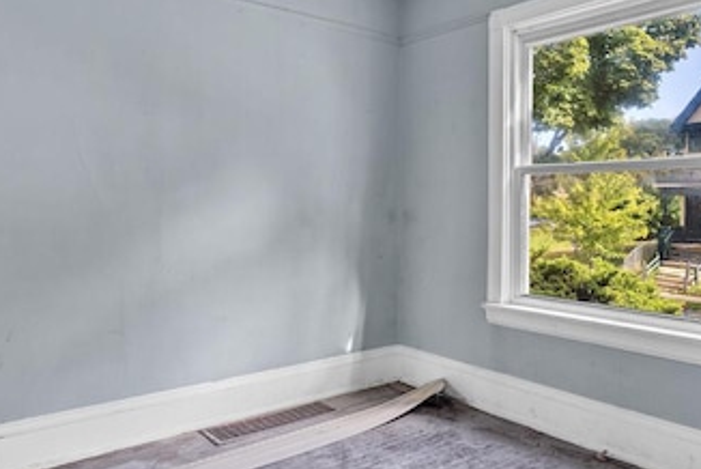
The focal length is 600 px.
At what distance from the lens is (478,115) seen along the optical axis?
131 inches

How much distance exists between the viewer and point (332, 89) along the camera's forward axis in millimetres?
3500

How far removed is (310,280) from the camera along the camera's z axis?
3.50m

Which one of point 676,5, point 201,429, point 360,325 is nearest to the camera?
point 676,5

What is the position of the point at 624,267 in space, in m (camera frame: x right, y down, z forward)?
(1.27, 0.14, 2.79)

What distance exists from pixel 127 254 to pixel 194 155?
57 cm

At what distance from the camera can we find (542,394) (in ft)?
10.0

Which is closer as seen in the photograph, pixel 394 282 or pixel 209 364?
pixel 209 364

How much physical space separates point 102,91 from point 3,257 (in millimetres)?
809

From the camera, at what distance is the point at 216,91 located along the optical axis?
9.97 ft

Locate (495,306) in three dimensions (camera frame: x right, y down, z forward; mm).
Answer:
(773, 364, 3232)

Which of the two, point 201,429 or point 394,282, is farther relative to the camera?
point 394,282

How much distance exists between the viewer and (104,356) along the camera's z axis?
281 cm

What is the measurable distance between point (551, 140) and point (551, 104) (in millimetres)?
197

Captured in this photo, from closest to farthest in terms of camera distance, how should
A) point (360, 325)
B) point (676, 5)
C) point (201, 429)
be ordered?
point (676, 5), point (201, 429), point (360, 325)

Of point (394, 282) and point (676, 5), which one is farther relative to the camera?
point (394, 282)

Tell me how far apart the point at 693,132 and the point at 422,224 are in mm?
1641

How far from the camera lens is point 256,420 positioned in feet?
10.6

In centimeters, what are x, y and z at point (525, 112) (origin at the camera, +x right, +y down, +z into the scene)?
(96, -67, 320)

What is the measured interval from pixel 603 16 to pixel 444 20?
1007mm

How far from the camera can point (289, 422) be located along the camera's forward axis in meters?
3.20

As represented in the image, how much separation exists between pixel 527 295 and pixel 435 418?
803mm

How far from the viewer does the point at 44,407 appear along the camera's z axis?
8.77 ft
